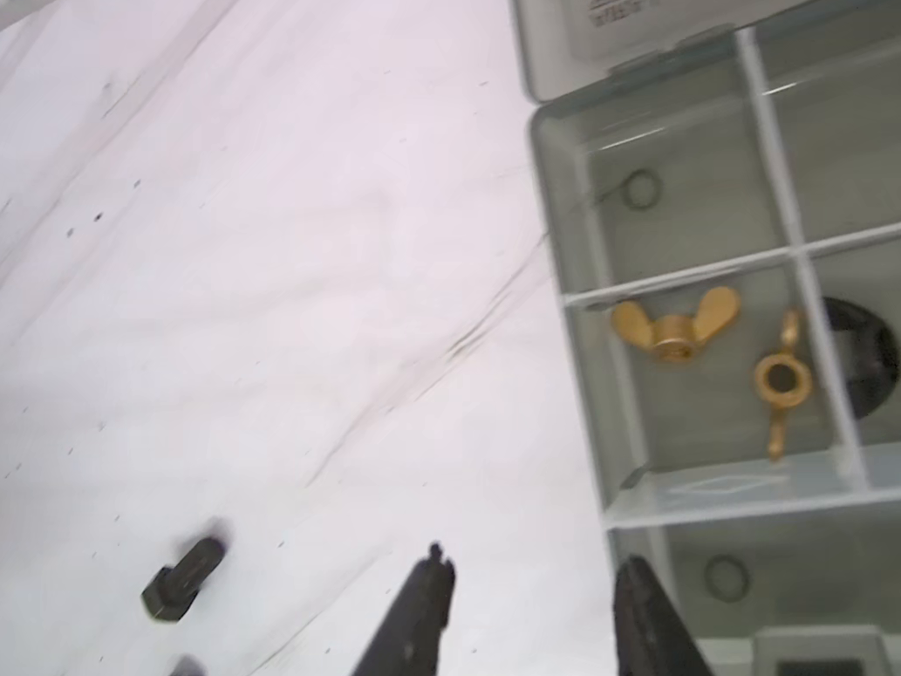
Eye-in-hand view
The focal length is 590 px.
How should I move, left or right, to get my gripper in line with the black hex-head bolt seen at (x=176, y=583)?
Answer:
Left
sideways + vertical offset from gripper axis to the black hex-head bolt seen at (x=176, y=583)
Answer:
Left: 0.178 metres and down: 0.190 metres
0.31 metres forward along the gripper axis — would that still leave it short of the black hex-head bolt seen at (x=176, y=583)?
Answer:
No
